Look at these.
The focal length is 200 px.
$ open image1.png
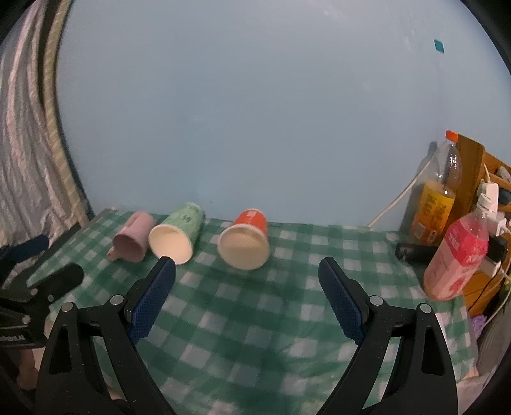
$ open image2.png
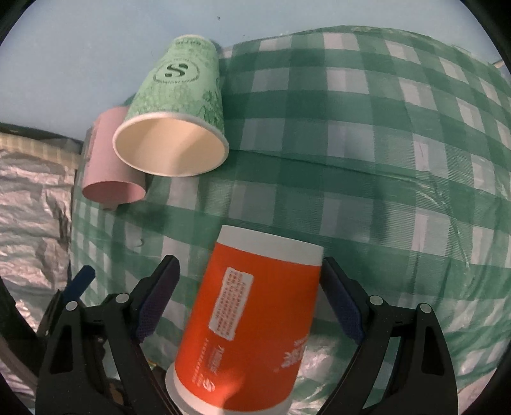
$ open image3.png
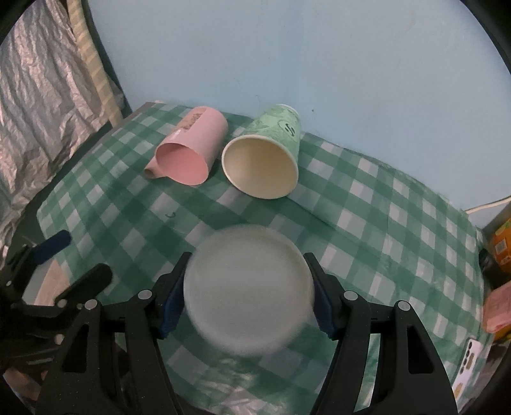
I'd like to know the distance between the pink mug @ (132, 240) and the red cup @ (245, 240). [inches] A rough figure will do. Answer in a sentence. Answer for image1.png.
From the pink mug @ (132, 240) to the red cup @ (245, 240) it is 9 inches.
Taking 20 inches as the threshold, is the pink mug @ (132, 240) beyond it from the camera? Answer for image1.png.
no
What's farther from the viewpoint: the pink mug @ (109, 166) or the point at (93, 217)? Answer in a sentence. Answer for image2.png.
Between the pink mug @ (109, 166) and the point at (93, 217), the greater distance from the camera belongs to the point at (93, 217).
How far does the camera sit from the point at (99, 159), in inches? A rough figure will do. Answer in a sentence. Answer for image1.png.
Relative to the camera, the point at (99, 159) sits at a depth of 19 inches.
